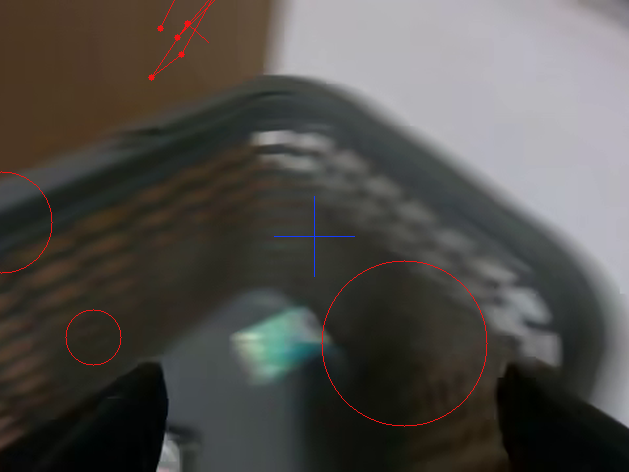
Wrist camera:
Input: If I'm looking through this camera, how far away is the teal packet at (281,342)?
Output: around 17.9 inches
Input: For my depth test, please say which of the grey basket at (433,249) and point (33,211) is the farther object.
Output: the grey basket at (433,249)
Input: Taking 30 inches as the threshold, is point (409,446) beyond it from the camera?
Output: no
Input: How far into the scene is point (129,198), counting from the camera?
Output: around 10.3 inches
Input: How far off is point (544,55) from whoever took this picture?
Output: around 15.4 inches
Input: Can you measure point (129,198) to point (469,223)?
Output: around 9.2 inches
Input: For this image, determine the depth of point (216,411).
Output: around 15.7 inches
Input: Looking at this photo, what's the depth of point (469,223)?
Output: around 12.4 inches
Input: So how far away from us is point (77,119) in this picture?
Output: around 17.8 inches
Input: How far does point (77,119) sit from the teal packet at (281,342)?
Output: around 12.5 inches
